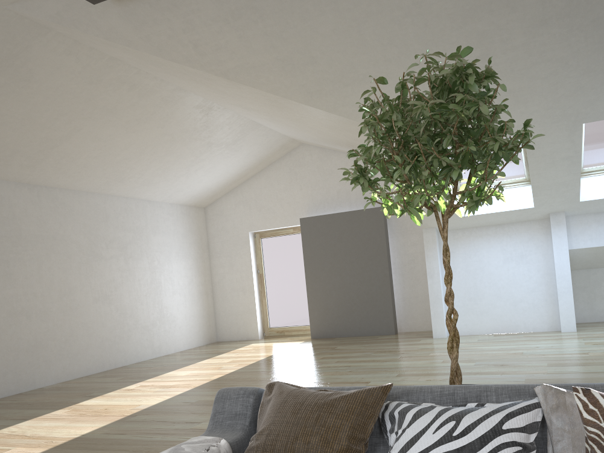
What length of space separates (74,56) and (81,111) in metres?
0.98

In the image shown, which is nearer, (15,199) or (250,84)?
(250,84)

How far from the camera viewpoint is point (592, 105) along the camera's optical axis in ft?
17.7

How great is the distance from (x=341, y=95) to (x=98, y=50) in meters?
2.57

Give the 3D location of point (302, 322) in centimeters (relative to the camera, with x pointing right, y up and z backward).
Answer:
(1, -188, -1043)

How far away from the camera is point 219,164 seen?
381 inches

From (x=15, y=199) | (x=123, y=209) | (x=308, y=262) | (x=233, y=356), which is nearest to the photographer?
(x=15, y=199)

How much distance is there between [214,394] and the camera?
555 centimetres

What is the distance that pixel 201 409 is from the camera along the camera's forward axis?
194 inches

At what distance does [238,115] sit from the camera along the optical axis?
8.36 meters

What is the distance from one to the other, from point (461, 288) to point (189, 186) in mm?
5146

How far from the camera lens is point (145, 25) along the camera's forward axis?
4979 mm

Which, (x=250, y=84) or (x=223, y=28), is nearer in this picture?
(x=223, y=28)

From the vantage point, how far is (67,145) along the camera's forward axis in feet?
23.6

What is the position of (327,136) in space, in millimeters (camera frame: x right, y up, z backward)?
(382, 1338, -8092)

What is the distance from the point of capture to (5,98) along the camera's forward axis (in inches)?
234

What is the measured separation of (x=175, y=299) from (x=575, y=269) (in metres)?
6.94

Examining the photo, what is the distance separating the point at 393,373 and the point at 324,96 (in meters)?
3.02

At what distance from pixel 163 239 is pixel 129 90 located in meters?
3.76

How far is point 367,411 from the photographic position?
177 cm

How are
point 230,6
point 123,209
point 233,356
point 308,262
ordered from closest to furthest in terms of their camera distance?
point 230,6 < point 233,356 < point 123,209 < point 308,262

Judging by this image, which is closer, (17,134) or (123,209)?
(17,134)

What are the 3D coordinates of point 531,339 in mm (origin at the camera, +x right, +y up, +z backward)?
(3119, -1528, -7011)
